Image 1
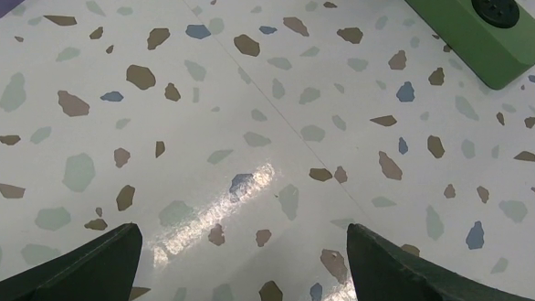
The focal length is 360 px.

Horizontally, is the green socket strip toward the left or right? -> right
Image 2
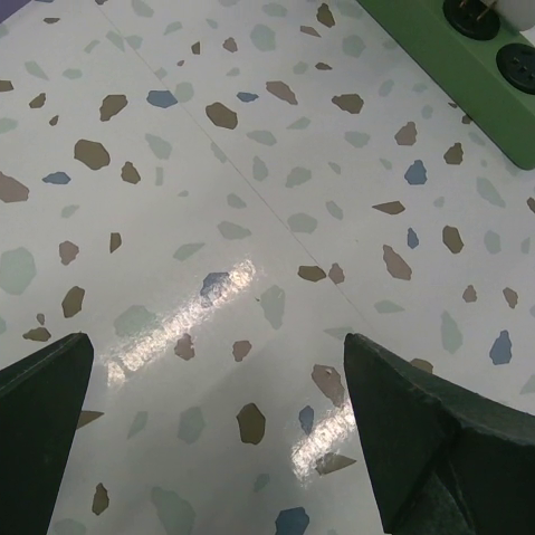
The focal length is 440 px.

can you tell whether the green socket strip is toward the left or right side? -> right
